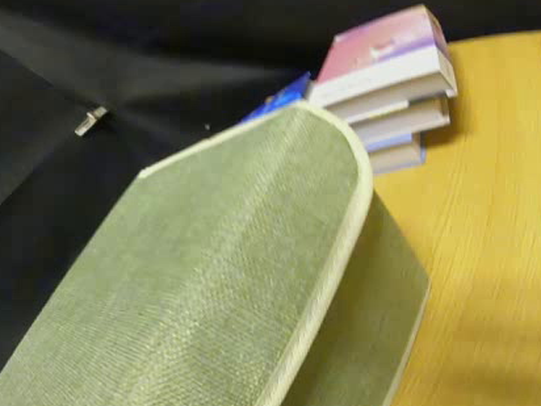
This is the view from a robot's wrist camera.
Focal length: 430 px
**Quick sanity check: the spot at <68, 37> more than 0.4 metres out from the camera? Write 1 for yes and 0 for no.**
1

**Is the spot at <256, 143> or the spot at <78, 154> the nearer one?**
Comparing the spot at <256, 143> and the spot at <78, 154>, the smaller distance from the camera belongs to the spot at <256, 143>.

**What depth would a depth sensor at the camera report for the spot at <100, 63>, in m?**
The image puts the spot at <100, 63> at a depth of 1.002 metres.

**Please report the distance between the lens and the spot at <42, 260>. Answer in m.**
From where the picture was taken, the spot at <42, 260> is about 0.903 metres away.

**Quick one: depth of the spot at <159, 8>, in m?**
The spot at <159, 8> is at a depth of 0.826 metres.

